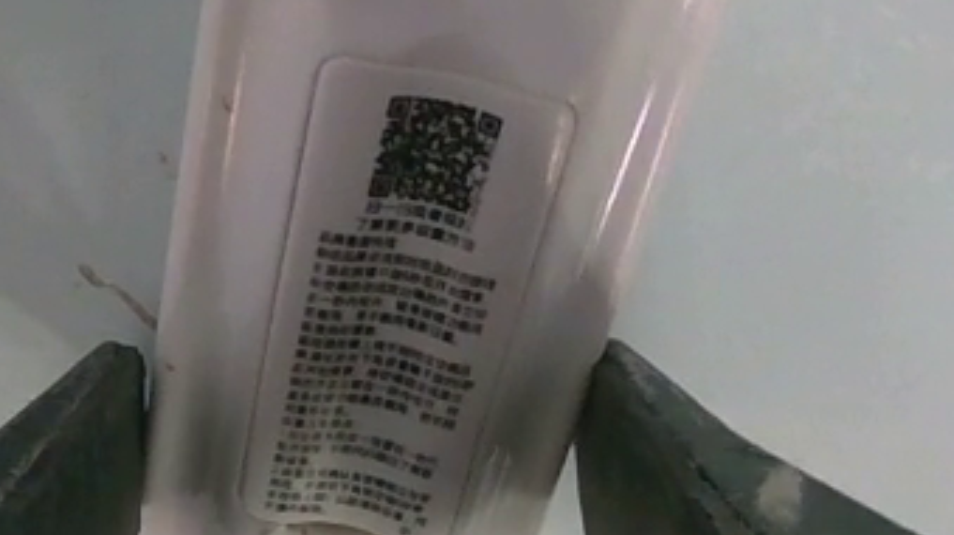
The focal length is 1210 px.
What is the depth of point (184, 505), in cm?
13.8
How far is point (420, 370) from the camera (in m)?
0.129
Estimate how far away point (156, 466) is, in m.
0.138
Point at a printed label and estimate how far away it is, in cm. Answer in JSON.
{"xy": [431, 150], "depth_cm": 11.8}
